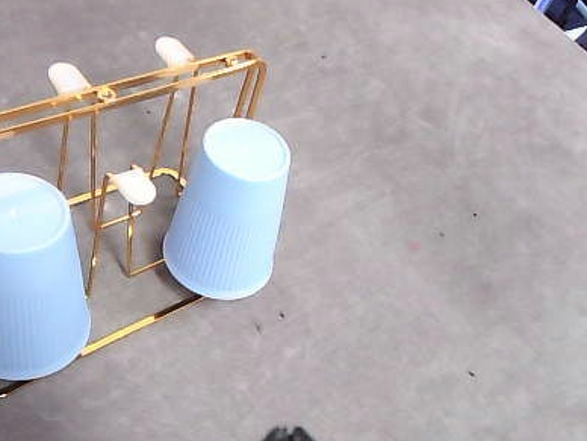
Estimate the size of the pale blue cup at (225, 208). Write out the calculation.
Real size ~ 12.7 cm
Opposite edges: (211, 296), (240, 119)
Size in the image = sqrt((240 - 211)**2 + (296 - 119)**2) = 179 px
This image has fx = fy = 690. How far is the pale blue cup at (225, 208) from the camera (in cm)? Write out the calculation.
Distance from the camera = focal length * real size / size in the image = 690 * 12.7 / 179 = 49.0 cm
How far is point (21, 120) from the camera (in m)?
0.58
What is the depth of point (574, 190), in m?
0.74
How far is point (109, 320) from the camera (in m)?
0.51
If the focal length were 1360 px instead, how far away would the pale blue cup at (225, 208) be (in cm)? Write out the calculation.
Distance from the camera = focal length * real size / size in the image = 1360 * 12.7 / 179 = 96.5 cm
